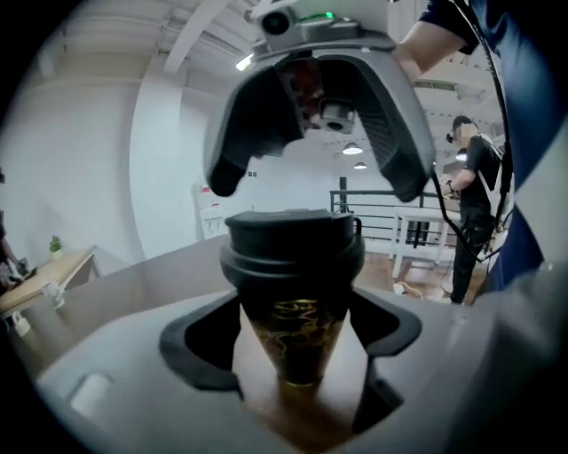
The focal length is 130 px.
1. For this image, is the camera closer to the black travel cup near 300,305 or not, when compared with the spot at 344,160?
Yes.
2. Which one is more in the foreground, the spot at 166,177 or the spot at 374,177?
The spot at 166,177 sits closer.
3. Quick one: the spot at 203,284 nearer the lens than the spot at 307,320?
No.
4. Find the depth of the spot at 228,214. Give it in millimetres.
Its depth is about 1976 millimeters.
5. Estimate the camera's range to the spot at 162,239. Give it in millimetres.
Approximately 1116 millimeters.
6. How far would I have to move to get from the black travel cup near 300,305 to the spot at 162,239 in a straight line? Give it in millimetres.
About 1684 millimeters, straight-line.
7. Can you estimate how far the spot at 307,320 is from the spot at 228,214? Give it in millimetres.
I get 2119 millimeters.
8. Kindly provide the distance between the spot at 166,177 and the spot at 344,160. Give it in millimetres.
My estimate is 5086 millimeters.
